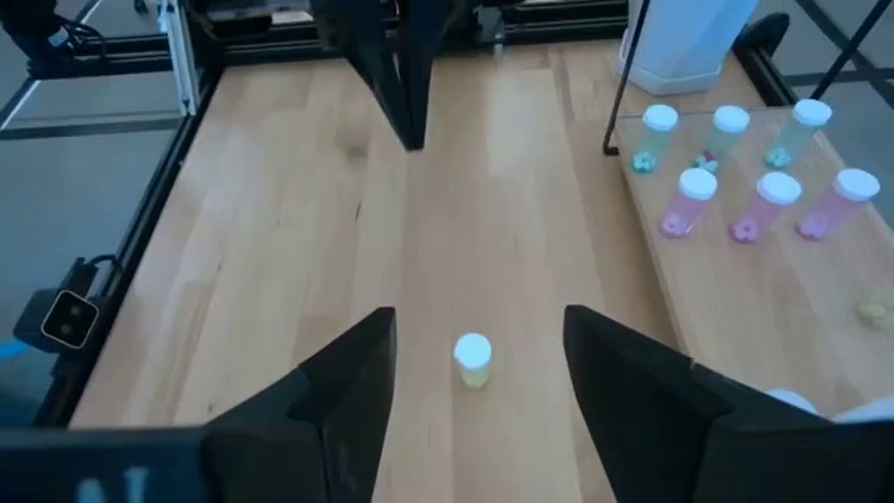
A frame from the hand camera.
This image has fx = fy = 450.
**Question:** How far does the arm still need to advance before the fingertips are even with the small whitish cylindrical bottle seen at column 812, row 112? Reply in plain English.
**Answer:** Only counting the approach direction, the small whitish cylindrical bottle seen at column 812, row 112 is forward of the fingertip plane by 297 millimeters.

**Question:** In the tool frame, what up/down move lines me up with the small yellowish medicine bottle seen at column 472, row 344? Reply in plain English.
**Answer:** The gripper's vertical error to the small yellowish medicine bottle seen at column 472, row 344, expressed in its own frame, is 129 millimeters down.

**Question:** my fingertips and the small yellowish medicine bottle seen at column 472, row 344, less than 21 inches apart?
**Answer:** Yes.

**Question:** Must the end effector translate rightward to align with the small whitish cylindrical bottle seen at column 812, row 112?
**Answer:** Yes.

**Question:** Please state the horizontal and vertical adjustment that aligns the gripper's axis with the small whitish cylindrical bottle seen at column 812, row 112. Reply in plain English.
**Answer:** Aligning the claw with the small whitish cylindrical bottle seen at column 812, row 112 in the gripper's own frame takes 298 millimeters right and 27 millimeters up.

